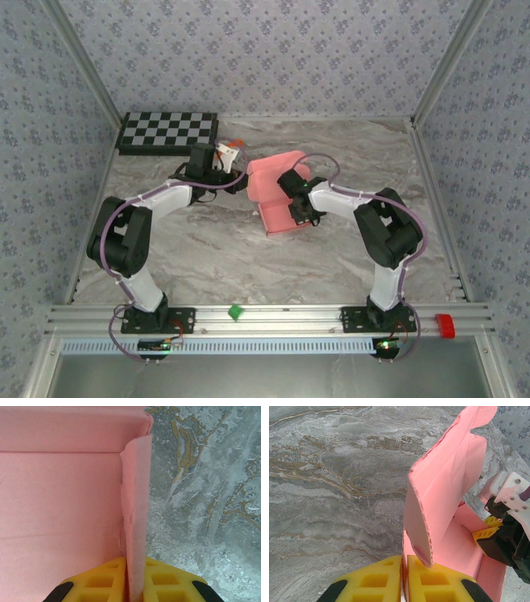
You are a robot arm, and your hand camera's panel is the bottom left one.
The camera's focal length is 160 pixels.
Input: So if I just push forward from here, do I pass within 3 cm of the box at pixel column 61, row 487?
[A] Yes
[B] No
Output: B
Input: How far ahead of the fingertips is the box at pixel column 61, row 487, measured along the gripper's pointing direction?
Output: 0.9 cm.
